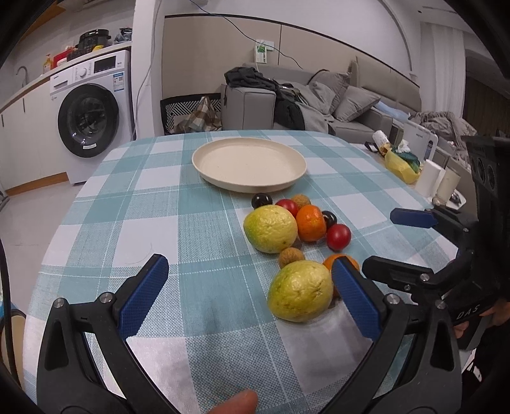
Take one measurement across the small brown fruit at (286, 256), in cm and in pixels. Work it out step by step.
True size ≈ 2.8 cm
Endpoints: (278, 260), (301, 251)
Apparent size = √((301 − 278)² + (260 − 251)²) = 25 px
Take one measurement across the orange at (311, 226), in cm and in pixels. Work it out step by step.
True size ≈ 5.0 cm
Endpoints: (307, 205), (314, 241)
Apparent size = √((314 − 307)² + (241 − 205)²) = 37 px
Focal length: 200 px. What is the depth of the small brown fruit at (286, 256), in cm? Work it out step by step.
Distance from the camera = focal length × true size / apparent size = 200 × 2.8 / 25 = 22.4 cm
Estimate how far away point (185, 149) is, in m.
0.514
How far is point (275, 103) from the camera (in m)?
1.264
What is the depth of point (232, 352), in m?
0.143
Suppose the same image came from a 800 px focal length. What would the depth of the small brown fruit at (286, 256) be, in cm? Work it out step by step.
Distance from the camera = focal length × true size / apparent size = 800 × 2.8 / 25 = 89.6 cm
